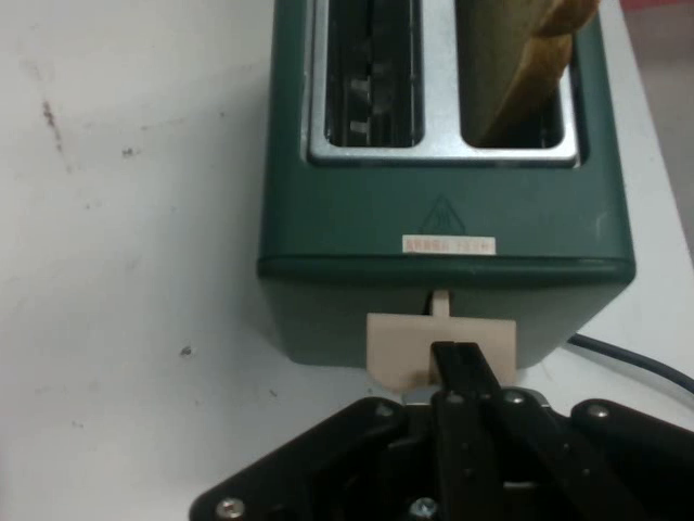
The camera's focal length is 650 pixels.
Does the gap between the lens and the point at x=568, y=141 exceed 5.7 inches? Yes or no? Answer: Yes
Please report the distance between the lens and the point at x=2, y=175. Answer in inches. Leave out the unit. Answer: 16.2
Give me the depth of the point at x=333, y=98. Answer in inches. Leave out the unit. Answer: 9.9
The point at x=553, y=25 and the point at x=350, y=355: which one is nearer to the camera? Answer: point at x=553, y=25
What distance is the point at x=337, y=320 from the camera at in inches? Leave out the unit. Answer: 10.5
Judging from the image, how far is the point at x=2, y=175 from the point at x=553, y=25 in inches? Leave out the unit. Answer: 13.6
Give the 3D distance separating the point at x=568, y=141 and the point at x=333, y=98. Answer in inches. Leave out the unit. Answer: 3.5
